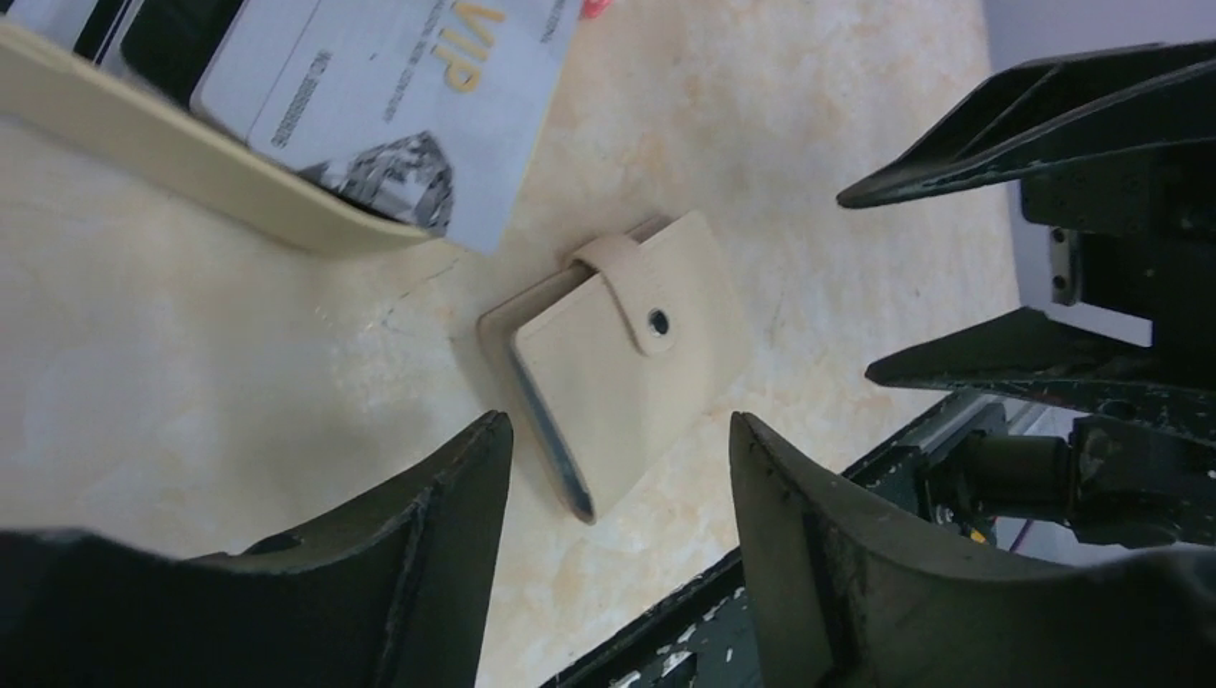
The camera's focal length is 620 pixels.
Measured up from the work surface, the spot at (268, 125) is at 38 mm.
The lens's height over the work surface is 171 mm.
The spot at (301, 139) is 39 mm above the work surface.
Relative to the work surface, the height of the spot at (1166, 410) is 151 mm.
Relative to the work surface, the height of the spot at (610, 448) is 20 mm.
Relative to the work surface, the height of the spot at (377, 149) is 42 mm.
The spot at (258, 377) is 0 mm above the work surface.
